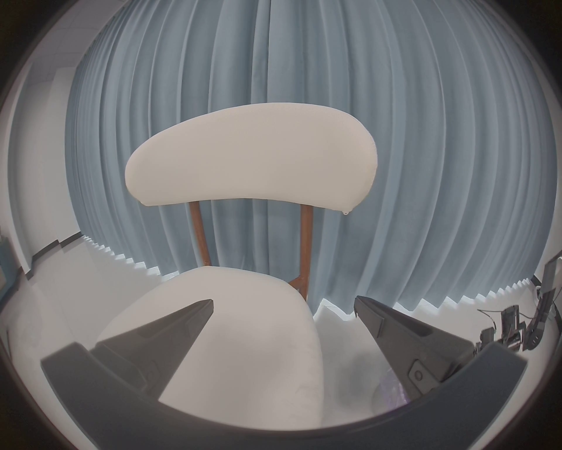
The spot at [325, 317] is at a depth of 26 inches.
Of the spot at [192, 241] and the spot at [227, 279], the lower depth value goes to the spot at [227, 279].
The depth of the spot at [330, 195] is 9 inches.
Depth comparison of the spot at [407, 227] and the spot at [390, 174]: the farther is the spot at [407, 227].
